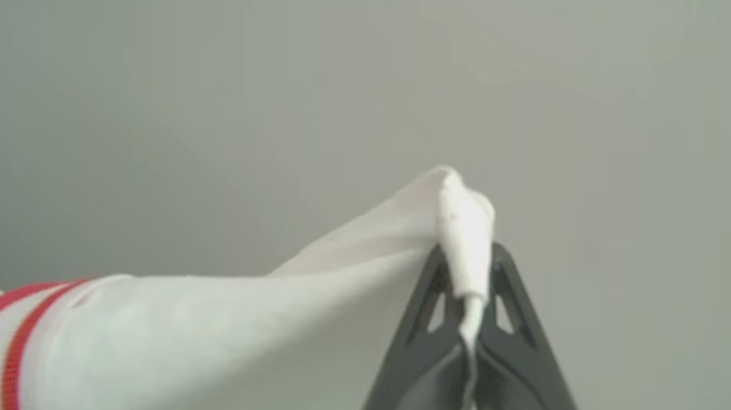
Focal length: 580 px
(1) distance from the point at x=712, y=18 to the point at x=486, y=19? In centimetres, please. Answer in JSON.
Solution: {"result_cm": 15.4}
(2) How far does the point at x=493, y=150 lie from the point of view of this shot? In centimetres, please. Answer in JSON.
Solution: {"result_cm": 45.1}
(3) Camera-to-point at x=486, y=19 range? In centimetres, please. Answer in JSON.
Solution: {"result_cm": 41.6}
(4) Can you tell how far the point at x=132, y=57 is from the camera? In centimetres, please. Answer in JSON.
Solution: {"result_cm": 56.3}
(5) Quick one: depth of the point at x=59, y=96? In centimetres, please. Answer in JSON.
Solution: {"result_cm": 62.3}
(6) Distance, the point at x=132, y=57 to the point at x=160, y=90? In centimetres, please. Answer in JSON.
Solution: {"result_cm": 3.8}
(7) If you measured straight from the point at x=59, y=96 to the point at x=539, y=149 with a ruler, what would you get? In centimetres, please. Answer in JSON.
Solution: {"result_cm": 48.1}
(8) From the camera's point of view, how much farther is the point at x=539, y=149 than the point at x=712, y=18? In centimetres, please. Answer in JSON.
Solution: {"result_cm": 8.2}
